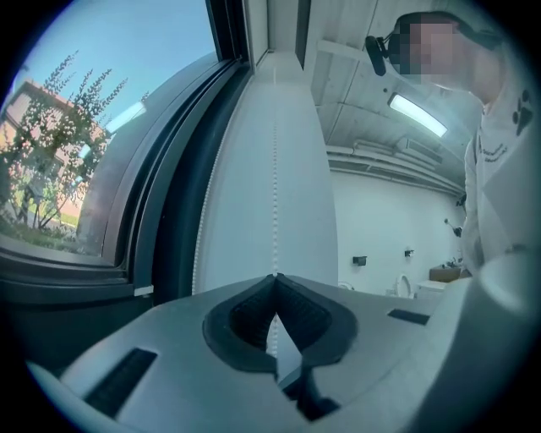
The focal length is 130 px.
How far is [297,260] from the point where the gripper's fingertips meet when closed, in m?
0.07

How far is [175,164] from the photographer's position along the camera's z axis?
0.17 m

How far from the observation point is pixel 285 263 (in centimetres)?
17.1

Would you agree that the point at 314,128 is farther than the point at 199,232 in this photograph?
Yes

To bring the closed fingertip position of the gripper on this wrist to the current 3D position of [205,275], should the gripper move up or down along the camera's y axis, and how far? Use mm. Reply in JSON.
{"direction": "down", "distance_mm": 39}

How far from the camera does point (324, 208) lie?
197 millimetres

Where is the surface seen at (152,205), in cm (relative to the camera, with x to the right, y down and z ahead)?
(-16.4, -1.4, 13.8)

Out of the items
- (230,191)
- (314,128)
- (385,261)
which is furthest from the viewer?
(385,261)

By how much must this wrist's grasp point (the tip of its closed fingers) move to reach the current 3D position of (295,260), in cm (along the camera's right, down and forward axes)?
(2.5, 0.9, 6.1)

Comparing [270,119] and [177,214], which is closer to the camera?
[177,214]

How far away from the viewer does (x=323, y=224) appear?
189mm

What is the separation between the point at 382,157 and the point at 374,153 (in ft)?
0.57

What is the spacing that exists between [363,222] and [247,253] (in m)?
2.07

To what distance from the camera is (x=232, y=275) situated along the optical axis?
17.0 cm

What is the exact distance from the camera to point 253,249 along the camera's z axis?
0.18m

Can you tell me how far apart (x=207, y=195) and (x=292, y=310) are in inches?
8.32

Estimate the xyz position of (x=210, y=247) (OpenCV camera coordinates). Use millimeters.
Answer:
(-97, 50, 186)

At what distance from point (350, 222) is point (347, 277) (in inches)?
30.74

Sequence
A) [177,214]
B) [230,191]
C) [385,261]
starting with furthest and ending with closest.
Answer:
[385,261] → [230,191] → [177,214]

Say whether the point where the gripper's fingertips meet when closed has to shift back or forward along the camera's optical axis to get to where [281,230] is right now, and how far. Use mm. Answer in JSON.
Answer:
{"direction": "forward", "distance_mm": 76}

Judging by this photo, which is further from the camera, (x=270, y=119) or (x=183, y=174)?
(x=270, y=119)

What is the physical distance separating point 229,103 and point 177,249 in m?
0.35

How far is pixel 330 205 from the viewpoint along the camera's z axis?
0.20m

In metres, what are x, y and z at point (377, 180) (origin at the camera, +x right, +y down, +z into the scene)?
(1.923, -0.632, 1.892)

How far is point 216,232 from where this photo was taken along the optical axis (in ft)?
0.63

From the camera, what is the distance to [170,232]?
16.1 centimetres

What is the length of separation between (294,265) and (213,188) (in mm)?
187
